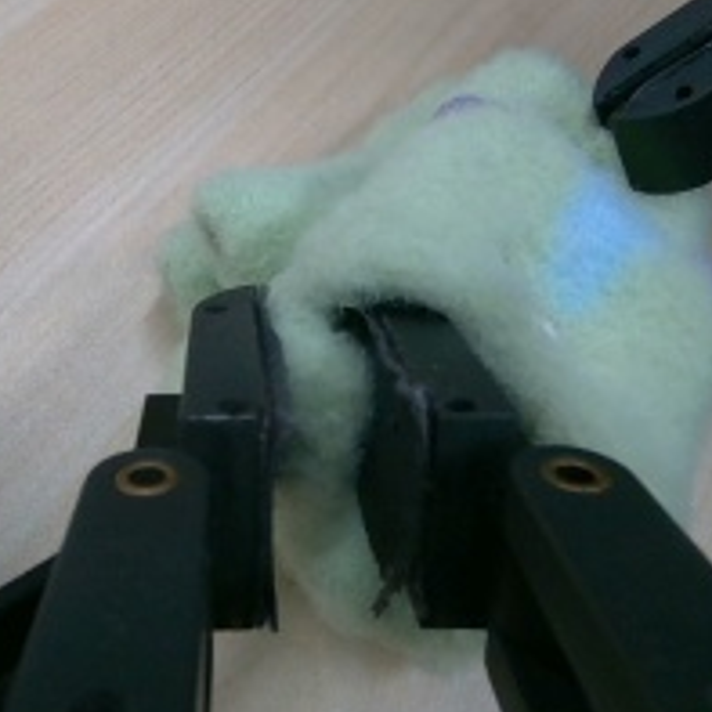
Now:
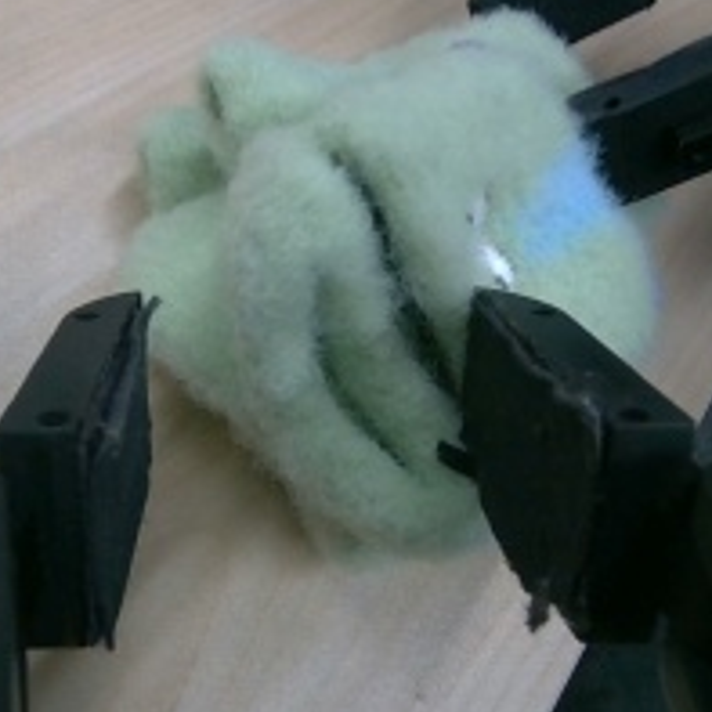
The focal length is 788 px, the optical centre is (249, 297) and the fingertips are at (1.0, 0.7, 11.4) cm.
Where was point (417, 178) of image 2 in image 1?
[427, 264]
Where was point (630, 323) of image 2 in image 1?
[697, 354]
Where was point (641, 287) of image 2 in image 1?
[703, 308]
